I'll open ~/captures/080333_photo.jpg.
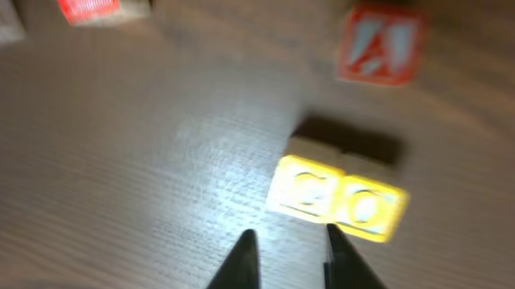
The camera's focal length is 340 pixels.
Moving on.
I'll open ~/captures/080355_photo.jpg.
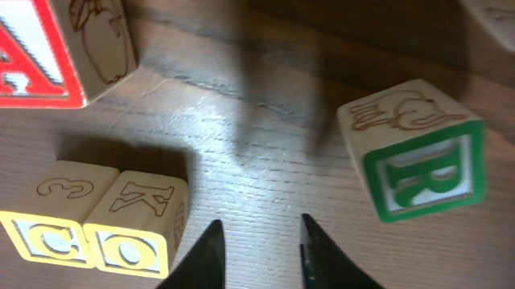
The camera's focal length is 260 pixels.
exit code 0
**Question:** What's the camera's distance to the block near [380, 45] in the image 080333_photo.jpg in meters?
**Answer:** ~0.134 m

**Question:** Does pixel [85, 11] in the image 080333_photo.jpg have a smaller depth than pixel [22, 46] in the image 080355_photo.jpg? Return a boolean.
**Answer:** false

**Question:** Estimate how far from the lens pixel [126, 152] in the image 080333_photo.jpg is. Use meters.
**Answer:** ~0.209 m

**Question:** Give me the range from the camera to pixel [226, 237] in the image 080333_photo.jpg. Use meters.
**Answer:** ~0.215 m

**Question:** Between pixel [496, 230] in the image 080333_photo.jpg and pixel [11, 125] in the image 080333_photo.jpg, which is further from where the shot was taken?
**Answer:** pixel [11, 125] in the image 080333_photo.jpg

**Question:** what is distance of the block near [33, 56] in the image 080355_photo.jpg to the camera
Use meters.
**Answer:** ~0.060 m

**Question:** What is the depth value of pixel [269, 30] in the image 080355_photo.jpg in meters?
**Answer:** ~0.082 m

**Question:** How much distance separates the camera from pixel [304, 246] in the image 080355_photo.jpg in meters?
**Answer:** ~0.082 m

